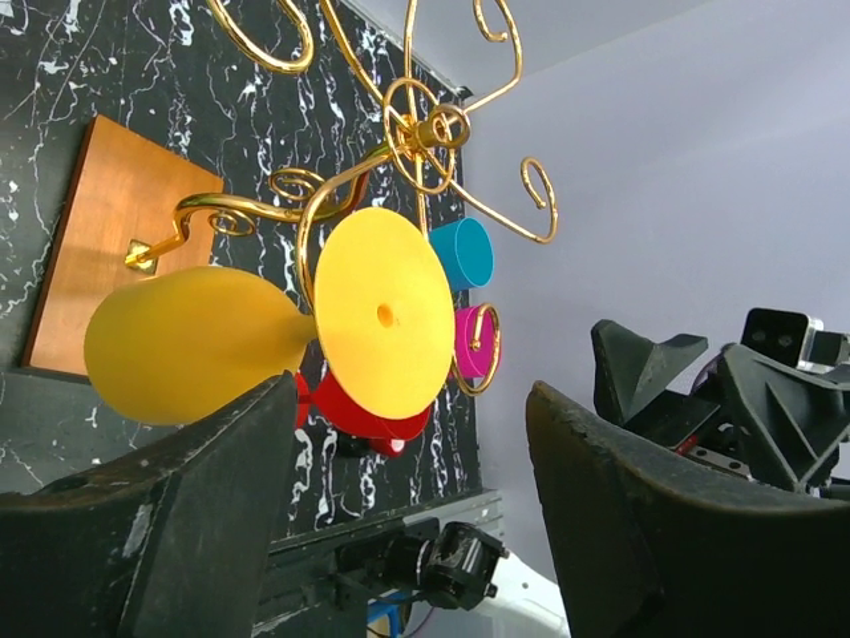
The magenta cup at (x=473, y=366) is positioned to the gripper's right.
